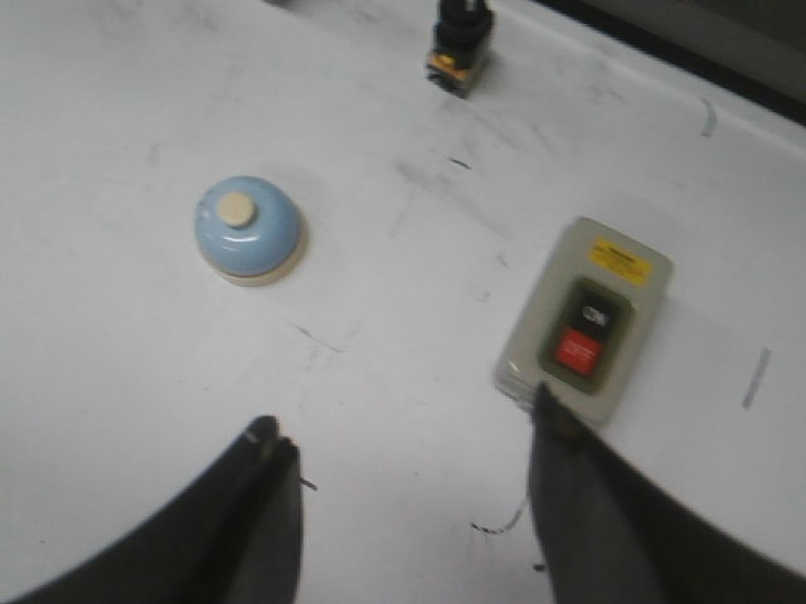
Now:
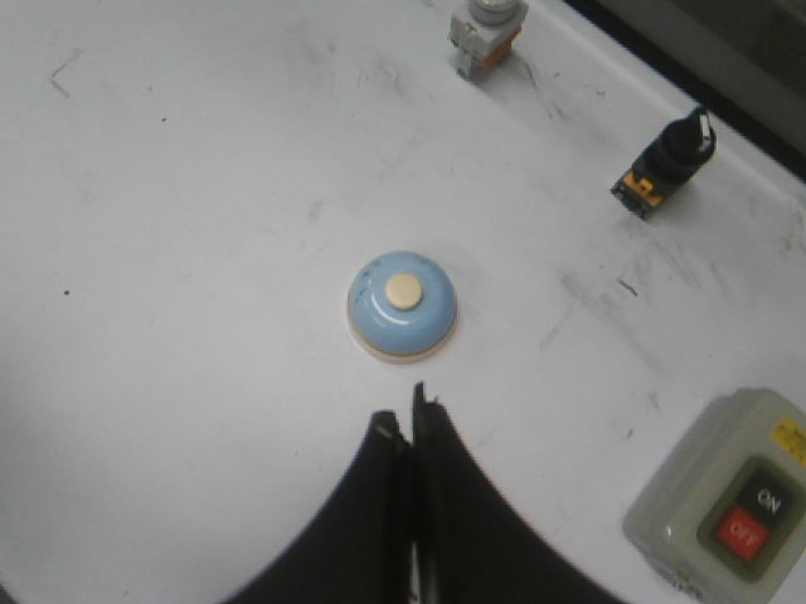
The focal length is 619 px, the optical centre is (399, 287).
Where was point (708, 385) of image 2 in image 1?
[547, 235]
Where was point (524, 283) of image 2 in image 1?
[364, 183]
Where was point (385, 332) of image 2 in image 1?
[233, 254]
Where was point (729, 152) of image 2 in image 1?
[527, 19]
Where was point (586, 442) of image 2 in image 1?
[446, 311]
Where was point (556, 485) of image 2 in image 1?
[426, 355]
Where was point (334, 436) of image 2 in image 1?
[212, 363]
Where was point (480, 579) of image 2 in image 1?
on the gripper
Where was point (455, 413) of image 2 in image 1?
[322, 317]
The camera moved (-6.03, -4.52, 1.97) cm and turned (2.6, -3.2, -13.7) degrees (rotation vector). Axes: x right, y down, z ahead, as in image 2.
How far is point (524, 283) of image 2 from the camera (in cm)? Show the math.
Same point in image 1: (364, 183)
Lens distortion: small
Without the rotation = (364, 183) rotated by (-2.6, 3.2, 13.7) degrees = (421, 210)
Shift in x = 421 − 524 = -103 px
Pixels from centre = 421 − 399 = 22 px
Depth = (focal length × move right − pixels from centre × move ahead) ÷ shift = (619 × (-6.03) − 22 × 1.97) ÷ (-103) = (-3732.57 − 43.34) ÷ (-103) = -3775.91 ÷ (-103) = 36.7 cm
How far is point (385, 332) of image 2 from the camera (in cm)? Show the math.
Same point in image 1: (233, 254)
Lens distortion: small
Without the rotation = (233, 254) rotated by (-2.6, 3.2, 13.7) degrees = (279, 248)
Shift in x = 279 − 385 = -106 px
Pixels from centre = 279 − 399 = -120 px
Depth = (focal length × move right − pixels from centre × move ahead) ÷ shift = (619 × (-6.03) − (-120) × 1.97) ÷ (-106) = (-3732.57 − (-236.4)) ÷ (-106) = -3496.17 ÷ (-106) = 33.0 cm
